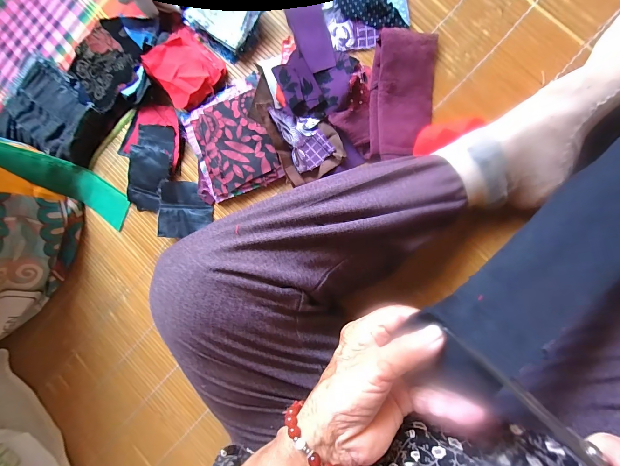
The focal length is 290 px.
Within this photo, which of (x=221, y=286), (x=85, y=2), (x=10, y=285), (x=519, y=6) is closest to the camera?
(x=221, y=286)

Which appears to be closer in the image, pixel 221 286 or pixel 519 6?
pixel 221 286

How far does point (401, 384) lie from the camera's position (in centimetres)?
22.2

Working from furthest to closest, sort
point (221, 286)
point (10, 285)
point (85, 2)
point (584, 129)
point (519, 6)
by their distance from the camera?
point (85, 2), point (10, 285), point (519, 6), point (584, 129), point (221, 286)

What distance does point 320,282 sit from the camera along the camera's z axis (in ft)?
0.834

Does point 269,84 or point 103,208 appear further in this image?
point 103,208

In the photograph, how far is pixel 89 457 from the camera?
41.4 cm

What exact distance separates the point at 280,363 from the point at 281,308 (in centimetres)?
5.1

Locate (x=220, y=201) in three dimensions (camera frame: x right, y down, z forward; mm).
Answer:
(-116, -40, 380)

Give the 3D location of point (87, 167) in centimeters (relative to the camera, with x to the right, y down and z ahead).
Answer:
(-31.1, -9.1, 40.9)

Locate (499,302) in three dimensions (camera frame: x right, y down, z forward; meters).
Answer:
(0.136, 0.050, 0.211)

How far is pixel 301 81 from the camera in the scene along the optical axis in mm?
349

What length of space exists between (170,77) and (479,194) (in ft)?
1.253

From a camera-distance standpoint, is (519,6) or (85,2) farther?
(85,2)

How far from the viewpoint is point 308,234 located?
0.244 meters

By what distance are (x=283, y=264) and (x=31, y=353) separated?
0.463 m

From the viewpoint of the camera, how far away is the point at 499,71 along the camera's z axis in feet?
1.103

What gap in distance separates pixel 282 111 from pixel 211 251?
0.214m

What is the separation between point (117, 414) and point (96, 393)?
43mm

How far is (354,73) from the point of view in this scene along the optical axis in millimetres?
341

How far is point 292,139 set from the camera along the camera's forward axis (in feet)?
1.174

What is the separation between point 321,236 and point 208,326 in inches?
4.42

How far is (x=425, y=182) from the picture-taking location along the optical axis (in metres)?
0.285
